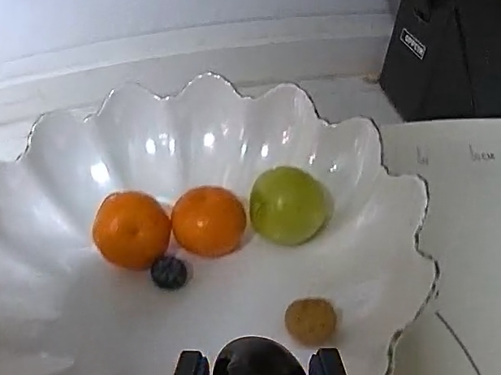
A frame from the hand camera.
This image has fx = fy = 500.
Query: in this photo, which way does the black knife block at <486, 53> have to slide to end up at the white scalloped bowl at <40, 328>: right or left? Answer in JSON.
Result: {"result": "left"}
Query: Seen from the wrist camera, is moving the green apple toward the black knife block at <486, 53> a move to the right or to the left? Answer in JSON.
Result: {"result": "right"}
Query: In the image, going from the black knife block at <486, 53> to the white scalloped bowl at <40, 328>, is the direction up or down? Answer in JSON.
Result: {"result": "down"}
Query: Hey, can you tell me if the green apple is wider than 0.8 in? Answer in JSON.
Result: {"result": true}
